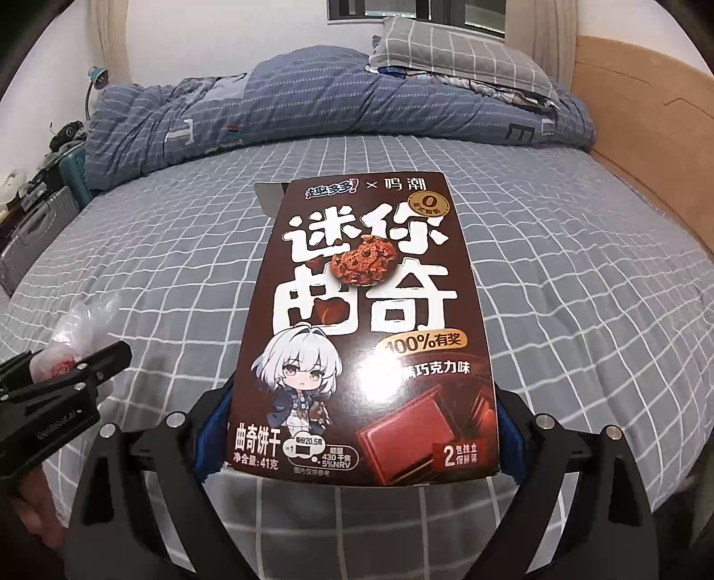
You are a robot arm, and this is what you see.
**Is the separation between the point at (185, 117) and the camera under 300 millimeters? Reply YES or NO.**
NO

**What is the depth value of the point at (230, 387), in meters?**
0.087

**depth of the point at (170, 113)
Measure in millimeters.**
611

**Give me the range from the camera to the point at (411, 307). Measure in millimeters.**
97

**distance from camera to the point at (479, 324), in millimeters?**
91

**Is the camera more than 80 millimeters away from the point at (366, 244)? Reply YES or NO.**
YES

